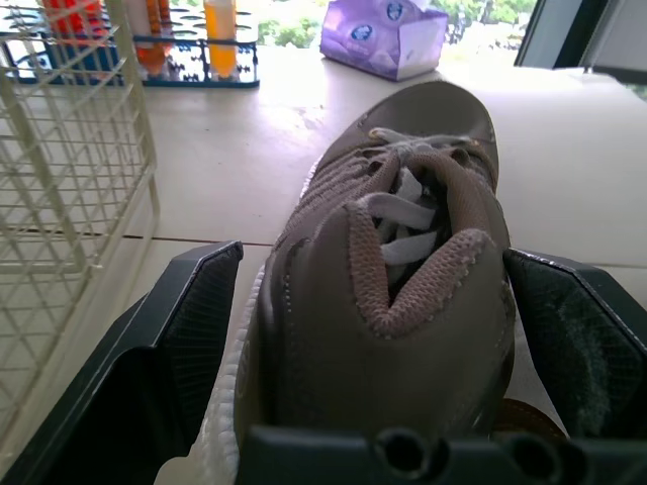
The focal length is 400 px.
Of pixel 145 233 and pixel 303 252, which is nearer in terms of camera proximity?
pixel 303 252

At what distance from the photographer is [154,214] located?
22.5 cm

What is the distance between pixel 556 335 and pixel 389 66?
435mm

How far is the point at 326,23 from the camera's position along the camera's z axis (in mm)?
481

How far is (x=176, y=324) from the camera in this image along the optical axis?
0.063 meters

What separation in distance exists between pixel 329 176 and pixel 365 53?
39.9cm

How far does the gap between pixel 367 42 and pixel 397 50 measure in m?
0.042

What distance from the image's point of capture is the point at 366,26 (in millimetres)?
456

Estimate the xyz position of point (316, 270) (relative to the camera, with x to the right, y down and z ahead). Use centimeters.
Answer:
(-0.1, 0.6, 7.8)

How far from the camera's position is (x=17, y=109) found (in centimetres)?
10.6

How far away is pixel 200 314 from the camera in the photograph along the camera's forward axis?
0.236ft

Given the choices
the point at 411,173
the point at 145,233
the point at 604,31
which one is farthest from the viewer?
the point at 604,31

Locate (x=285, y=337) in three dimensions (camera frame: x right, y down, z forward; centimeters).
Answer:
(-0.8, 1.9, 7.8)

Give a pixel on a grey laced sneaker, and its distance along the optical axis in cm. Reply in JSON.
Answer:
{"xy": [394, 202], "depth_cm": 9.3}

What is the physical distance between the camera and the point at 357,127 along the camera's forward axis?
0.153m

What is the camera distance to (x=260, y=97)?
386 millimetres

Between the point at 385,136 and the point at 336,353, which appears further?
the point at 385,136

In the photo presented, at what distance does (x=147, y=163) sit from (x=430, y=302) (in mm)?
183
